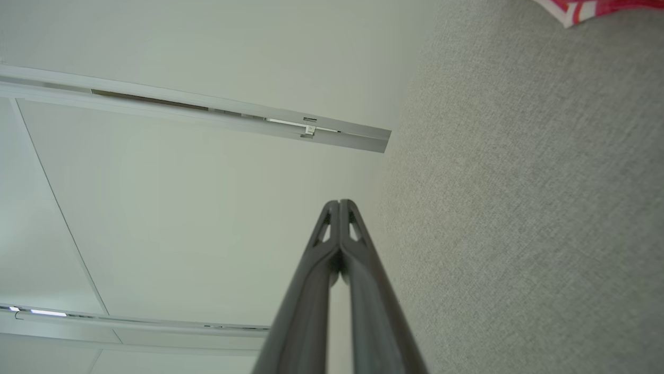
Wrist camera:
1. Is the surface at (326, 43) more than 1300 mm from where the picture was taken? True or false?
false
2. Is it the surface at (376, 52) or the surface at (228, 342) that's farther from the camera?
the surface at (228, 342)
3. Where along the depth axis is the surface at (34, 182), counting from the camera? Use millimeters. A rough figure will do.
787 mm
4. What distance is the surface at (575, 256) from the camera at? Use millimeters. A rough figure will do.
129 mm
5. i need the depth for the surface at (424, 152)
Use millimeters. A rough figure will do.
286 mm
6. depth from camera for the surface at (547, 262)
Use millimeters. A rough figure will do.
143 mm
